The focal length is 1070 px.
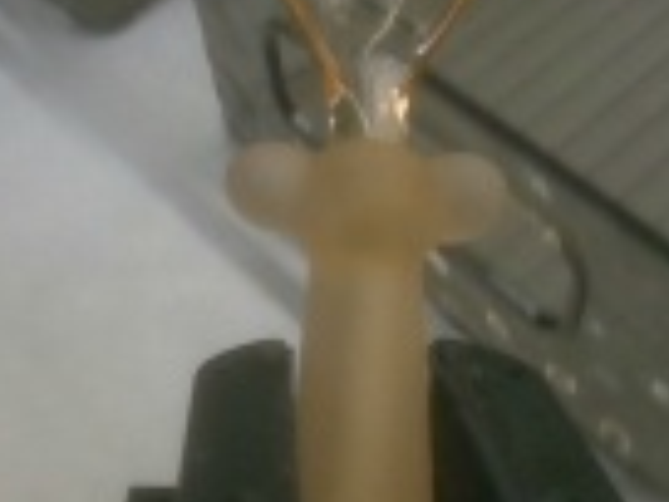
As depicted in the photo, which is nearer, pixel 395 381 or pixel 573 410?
pixel 395 381

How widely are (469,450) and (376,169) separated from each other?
2.2cm

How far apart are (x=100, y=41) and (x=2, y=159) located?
4.7 centimetres

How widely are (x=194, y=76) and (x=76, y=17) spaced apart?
40 mm

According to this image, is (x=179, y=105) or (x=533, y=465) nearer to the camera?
(x=533, y=465)

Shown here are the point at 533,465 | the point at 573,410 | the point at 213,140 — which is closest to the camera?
the point at 533,465

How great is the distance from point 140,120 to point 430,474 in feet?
0.718

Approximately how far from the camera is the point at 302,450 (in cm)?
8.2

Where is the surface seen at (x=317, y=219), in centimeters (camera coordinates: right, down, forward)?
(-0.1, -0.2, 8.3)

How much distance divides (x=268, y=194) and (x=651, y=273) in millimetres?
96

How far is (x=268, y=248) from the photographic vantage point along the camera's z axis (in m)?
0.262

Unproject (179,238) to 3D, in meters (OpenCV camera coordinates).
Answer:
(-0.039, -0.003, 0.265)

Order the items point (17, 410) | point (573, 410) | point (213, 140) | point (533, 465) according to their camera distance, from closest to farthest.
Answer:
point (533, 465)
point (573, 410)
point (17, 410)
point (213, 140)

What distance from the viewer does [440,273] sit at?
23.1cm

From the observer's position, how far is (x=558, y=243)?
0.184 meters

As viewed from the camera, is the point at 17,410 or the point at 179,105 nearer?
the point at 17,410

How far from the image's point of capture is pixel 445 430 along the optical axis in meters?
0.085

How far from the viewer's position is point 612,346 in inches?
7.52

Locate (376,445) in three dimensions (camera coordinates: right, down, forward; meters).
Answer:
(0.003, 0.015, 0.080)

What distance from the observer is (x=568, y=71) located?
0.933 ft

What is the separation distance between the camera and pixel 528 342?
217 mm

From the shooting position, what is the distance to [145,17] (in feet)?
1.019
